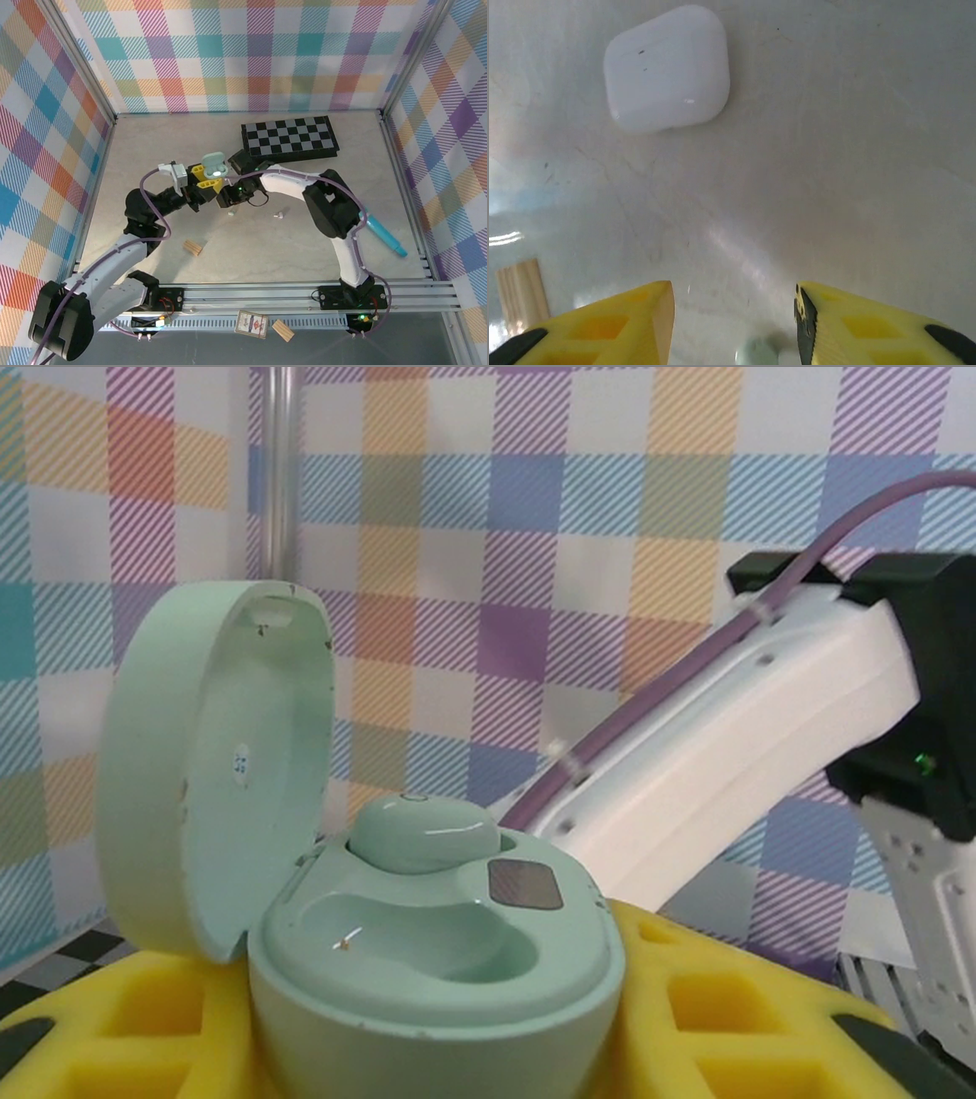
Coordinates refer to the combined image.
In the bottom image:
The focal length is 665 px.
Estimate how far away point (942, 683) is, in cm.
22.7
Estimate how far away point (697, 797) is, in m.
0.222
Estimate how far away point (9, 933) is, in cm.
62.9
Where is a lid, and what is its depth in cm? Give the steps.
Location: (216, 779)
Opposite edges: (191, 954), (233, 581)
Apparent size = sqrt((233 - 191)^2 + (954 - 581)^2) = 375 px
Actual size ≈ 3.8 cm
Distance from the camera = focal length * actual size / apparent size = 665 * 3.8 / 375 = 6.7 cm
